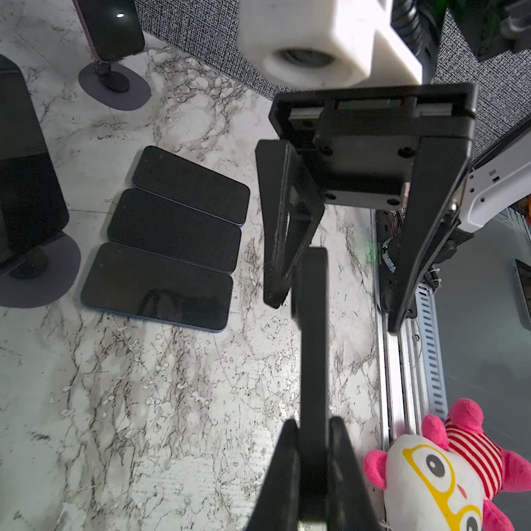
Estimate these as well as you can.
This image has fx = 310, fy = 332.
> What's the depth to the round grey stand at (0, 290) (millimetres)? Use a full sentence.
The range from the camera to the round grey stand at (0, 290) is 284 millimetres.
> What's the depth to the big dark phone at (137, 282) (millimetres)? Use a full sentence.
The range from the camera to the big dark phone at (137, 282) is 334 millimetres.
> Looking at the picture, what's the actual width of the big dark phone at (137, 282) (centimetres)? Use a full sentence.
The real width of the big dark phone at (137, 282) is roughly 6.7 centimetres.
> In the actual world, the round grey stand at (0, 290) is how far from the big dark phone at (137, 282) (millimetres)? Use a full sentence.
The Euclidean distance from the round grey stand at (0, 290) to the big dark phone at (137, 282) measures 110 millimetres.
